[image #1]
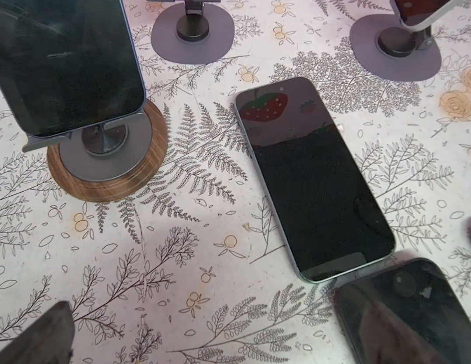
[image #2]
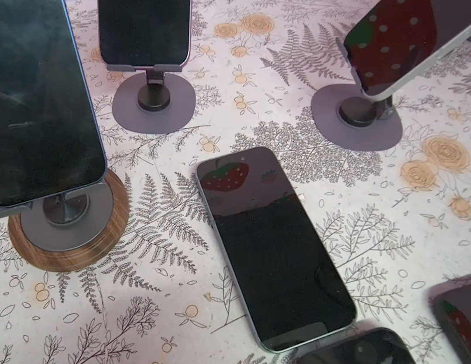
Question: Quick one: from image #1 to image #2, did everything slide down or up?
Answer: down

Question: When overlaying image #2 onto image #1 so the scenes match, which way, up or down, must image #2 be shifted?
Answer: up

